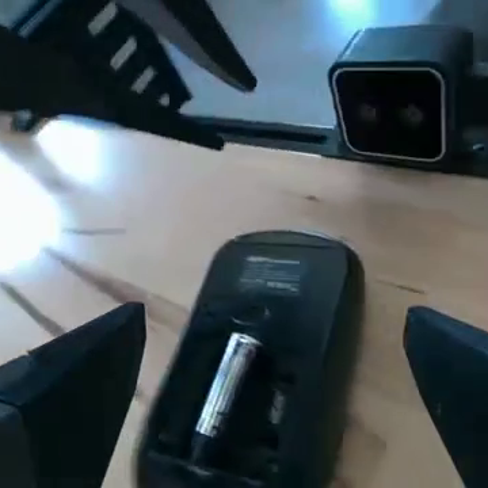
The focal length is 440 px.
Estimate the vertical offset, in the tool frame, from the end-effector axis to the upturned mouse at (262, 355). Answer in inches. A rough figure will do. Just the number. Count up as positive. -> -1
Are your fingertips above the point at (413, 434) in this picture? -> yes
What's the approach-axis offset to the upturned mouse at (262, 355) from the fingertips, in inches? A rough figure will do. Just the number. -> 1
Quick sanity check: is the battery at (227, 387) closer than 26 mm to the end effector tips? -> no
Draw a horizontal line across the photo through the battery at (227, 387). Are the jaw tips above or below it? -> above
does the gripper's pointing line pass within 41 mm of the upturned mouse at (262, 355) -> yes
